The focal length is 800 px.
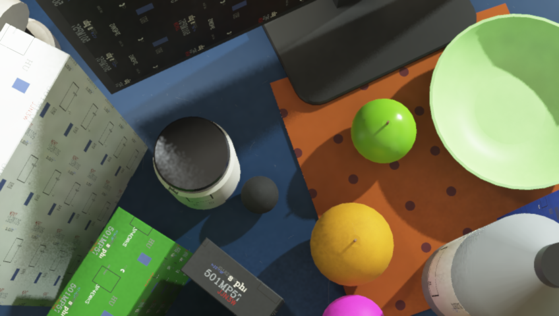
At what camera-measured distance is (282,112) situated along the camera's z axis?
0.87 metres

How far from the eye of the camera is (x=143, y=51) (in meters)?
0.72

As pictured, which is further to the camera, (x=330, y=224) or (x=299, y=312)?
(x=299, y=312)

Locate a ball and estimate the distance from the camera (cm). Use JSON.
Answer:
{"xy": [260, 195], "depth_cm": 82.0}

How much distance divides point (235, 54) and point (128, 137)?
17.3cm

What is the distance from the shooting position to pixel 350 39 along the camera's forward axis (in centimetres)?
87.9

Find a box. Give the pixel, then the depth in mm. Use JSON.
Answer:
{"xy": [54, 167], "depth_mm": 634}

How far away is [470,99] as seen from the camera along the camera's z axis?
0.87 m

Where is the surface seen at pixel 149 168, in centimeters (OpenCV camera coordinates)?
(-14.1, 1.2, 86.7)

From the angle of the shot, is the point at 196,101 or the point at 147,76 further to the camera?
the point at 196,101

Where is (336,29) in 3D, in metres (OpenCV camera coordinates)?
(0.063, -0.141, 0.881)

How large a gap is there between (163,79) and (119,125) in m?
0.16

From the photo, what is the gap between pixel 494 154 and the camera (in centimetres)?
85.6

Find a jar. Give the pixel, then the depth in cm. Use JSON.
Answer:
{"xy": [196, 162], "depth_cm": 75.3}

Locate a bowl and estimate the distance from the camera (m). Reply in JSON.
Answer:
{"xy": [501, 101], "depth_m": 0.870}

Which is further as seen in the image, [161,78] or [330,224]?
[161,78]

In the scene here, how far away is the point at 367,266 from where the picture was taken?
0.77 m

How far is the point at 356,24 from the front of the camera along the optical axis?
0.88 m

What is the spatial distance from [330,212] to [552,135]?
0.26m

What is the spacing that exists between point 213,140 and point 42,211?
0.580 feet

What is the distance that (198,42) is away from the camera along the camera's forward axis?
763mm
